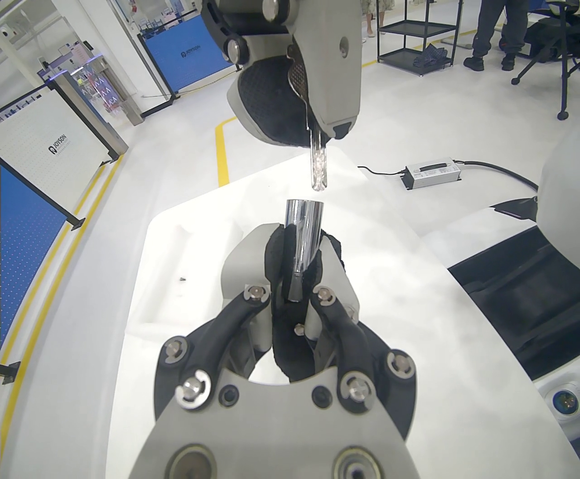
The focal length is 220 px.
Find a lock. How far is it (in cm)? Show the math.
Pixel: (303, 230)
Opposite edges: (297, 302), (305, 200)
Span in pixels = √((305 − 297)² + (302 − 200)²) = 102 px
Real span ≈ 5.0 cm
Depth = focal length × real span ÷ span in pixels = 220 × 5.0 ÷ 102 = 10.8 cm
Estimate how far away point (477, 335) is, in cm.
26.6
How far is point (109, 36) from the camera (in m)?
3.201
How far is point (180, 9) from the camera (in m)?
3.676
